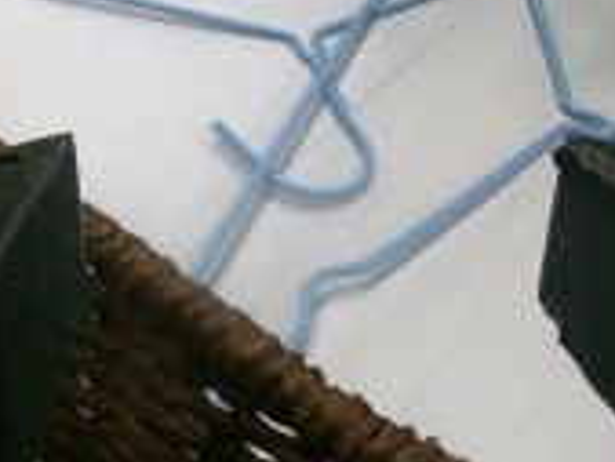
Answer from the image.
Depth estimate for point (238,147), please. Use centimeters. Tell me briefly.
Answer: 30.7 centimetres or so.
Q: distance between point (238,147) and point (12,296)? Use centimeters. Tell me briefly.
Answer: That's roughly 22.9 centimetres.
How far is point (70,252) away from point (249,409)? Use centimeters. Tell me briefly.
Answer: They're about 4.1 centimetres apart.
Estimate the camera's range to point (249,409). Use centimeters. Tell me briefly.
Answer: Roughly 12.7 centimetres from the viewpoint.
